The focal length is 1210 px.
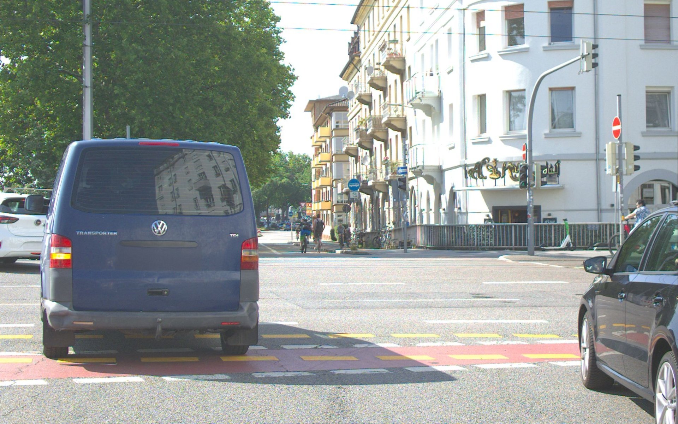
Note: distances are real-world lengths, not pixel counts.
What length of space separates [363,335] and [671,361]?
638 cm

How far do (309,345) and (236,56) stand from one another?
35.7 m

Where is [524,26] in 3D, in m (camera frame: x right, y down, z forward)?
(8.01, -7.67, 51.71)

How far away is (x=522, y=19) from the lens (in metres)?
51.6

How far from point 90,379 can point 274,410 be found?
6.43 ft

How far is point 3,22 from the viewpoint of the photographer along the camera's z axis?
4458 centimetres

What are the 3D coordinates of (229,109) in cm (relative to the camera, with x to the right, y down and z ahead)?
(-404, -367, 4547)

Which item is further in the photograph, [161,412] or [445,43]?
[445,43]

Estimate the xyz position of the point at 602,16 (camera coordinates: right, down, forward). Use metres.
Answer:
(10.46, -7.45, 47.52)

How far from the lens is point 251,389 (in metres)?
9.15

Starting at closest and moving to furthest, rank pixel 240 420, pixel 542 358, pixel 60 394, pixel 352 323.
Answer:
pixel 240 420, pixel 60 394, pixel 542 358, pixel 352 323

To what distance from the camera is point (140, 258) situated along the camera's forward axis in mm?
9908

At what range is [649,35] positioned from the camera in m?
47.7

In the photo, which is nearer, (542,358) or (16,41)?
(542,358)

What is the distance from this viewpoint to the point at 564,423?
8081 mm

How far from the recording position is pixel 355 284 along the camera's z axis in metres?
20.3

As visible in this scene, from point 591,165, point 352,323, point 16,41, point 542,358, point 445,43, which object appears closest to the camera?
point 542,358

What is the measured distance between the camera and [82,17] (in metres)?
44.8

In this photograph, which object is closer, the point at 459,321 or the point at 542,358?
the point at 542,358

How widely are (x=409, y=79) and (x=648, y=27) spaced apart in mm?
26726

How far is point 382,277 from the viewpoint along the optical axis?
71.9 feet

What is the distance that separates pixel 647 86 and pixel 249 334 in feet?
132

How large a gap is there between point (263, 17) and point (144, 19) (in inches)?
523
